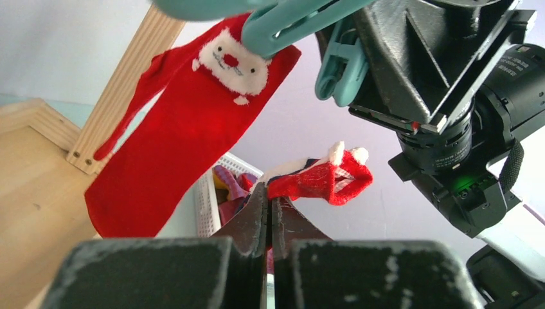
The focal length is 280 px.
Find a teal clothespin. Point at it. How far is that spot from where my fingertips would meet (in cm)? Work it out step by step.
Where the fingertips would meet: pixel (271, 188), depth ≈ 14.9 cm
Teal clothespin: pixel (345, 65), depth ≈ 13.6 cm
Forward = object depth − fingertip depth = 13.6 − 14.9 = -1.3 cm
Right of the fingertips ≈ 3.7 cm
Down from the fingertips ≈ -6.2 cm
Total distance = √(forward² + right² + down²) = √((-1.3)² + 3.7² + (-6.2)²) = 7.3 cm
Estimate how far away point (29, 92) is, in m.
0.509
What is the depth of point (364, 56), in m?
0.125
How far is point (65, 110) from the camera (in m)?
0.557
